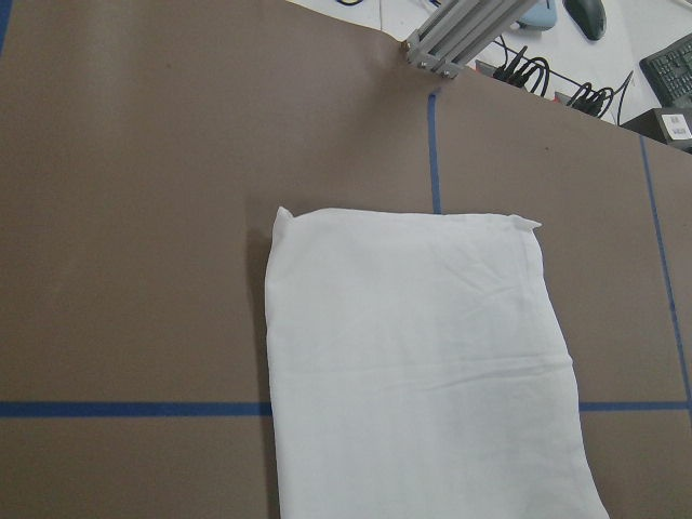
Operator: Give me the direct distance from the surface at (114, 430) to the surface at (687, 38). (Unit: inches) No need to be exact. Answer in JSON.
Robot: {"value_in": 53}
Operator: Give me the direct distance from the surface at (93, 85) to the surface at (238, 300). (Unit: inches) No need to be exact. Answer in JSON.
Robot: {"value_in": 8}
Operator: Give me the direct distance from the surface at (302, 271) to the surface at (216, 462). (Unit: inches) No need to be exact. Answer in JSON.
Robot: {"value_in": 6}
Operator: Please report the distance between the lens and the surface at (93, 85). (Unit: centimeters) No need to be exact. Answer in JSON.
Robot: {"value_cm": 39}
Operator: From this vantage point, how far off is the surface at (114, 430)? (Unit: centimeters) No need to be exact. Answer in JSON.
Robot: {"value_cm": 33}
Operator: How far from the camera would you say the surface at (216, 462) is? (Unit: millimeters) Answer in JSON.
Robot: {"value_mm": 358}
